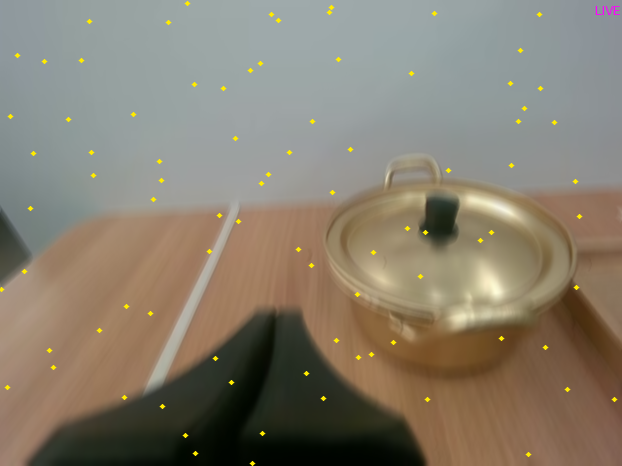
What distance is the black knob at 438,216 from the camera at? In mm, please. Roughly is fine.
The distance between the lens and the black knob at 438,216 is 255 mm.

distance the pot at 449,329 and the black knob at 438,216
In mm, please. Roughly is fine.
The estimated distance from the black knob at 438,216 to the pot at 449,329 is 95 mm.

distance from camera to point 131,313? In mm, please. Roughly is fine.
From the lens, point 131,313 is about 336 mm away.

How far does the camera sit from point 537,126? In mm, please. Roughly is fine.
Measured from the camera, point 537,126 is 428 mm away.

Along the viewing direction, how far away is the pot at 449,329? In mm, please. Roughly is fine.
The z-distance from the camera to the pot at 449,329 is 183 mm.

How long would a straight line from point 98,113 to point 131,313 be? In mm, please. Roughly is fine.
The estimated distance from point 131,313 to point 98,113 is 255 mm.

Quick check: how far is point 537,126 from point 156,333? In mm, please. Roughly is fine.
In the real scene, point 537,126 and point 156,333 are separated by 451 mm, point to point.

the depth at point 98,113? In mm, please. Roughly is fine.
The range from the camera to point 98,113 is 442 mm.

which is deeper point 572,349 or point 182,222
Between point 572,349 and point 182,222, the one lying at greater depth is point 182,222.

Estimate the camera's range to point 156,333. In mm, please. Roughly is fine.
The photo places point 156,333 at a depth of 312 mm.

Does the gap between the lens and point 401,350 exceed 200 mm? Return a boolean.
True

